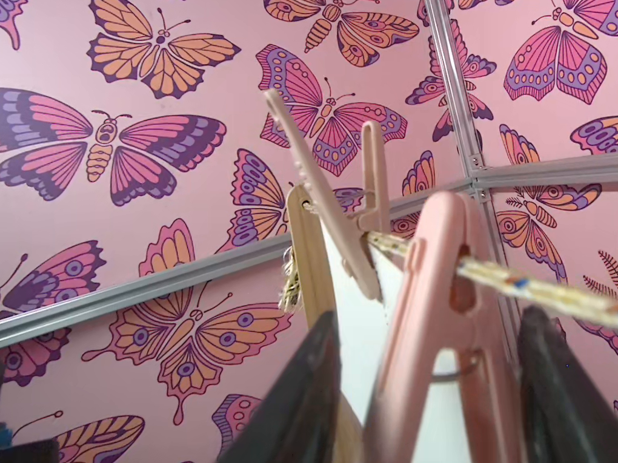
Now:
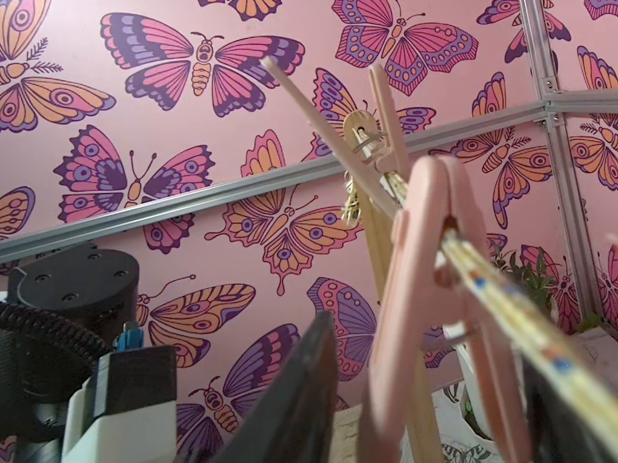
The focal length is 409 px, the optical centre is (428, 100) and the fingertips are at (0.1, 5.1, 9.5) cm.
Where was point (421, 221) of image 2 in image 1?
[440, 244]
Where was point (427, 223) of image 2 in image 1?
[446, 245]
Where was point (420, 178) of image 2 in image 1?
[436, 206]
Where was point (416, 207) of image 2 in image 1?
[433, 231]
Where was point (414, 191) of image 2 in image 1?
[429, 218]
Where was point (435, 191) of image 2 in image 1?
[454, 217]
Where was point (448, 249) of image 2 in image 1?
[467, 270]
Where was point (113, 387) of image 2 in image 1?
out of view
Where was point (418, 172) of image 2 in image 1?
[434, 201]
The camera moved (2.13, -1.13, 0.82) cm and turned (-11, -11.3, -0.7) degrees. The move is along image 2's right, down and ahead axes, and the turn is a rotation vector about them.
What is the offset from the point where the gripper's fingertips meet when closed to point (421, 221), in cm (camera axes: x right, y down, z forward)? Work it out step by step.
Match in image 1: (440, 244)
Lens distortion: small
Without the rotation = (440, 244) rotated by (11, 11.3, 0.7) degrees = (519, 163)
Shift in x = 519 − 421 = 98 px
Pixels from centre = 519 − 428 = 91 px
Depth = (focal length × move right − pixels from centre × move ahead) ÷ shift = (409 × 2.13 − 91 × 0.82) ÷ 98 = (871.17 − 74.62) ÷ 98 = 796.55 ÷ 98 = 8.1 cm
Right of the camera ≈ -0.1 cm
Down from the camera ≈ 2.2 cm
Offset = (right, down, depth) − fingertips = (-0.1, 2.2, 8.1) − (0.1, 5.1, 9.5) = (-0.2, -2.9, -1.4) cm
If I closed now, would that point be between the fingertips? no
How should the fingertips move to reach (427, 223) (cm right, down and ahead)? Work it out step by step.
Match in image 1: (446, 245)
Lens distortion: small
Without the rotation = (446, 245) rotated by (11, 11.3, 0.7) degrees = (525, 164)
Shift in x = 525 − 427 = 98 px
Pixels from centre = 525 − 428 = 97 px
Depth = (focal length × move right − pixels from centre × move ahead) ÷ shift = (409 × 2.13 − 97 × 0.82) ÷ 98 = (871.17 − 79.54) ÷ 98 = 791.63 ÷ 98 = 8.1 cm
Right of the camera = (x − centre x) × depth ÷ focal length = (427 − 428) × 8.1 ÷ 409 = 0.0 cm
Down from the camera = (y − centre y) × depth ÷ focal length = (223 − 100) × 8.1 ÷ 409 = 2.4 cm
Offset = (right, down, depth) − fingertips = (0.0, 2.4, 8.1) − (0.1, 5.1, 9.5) = (-0.1, -2.7, -1.4) cm
If I closed now, would that point be between the fingertips? no
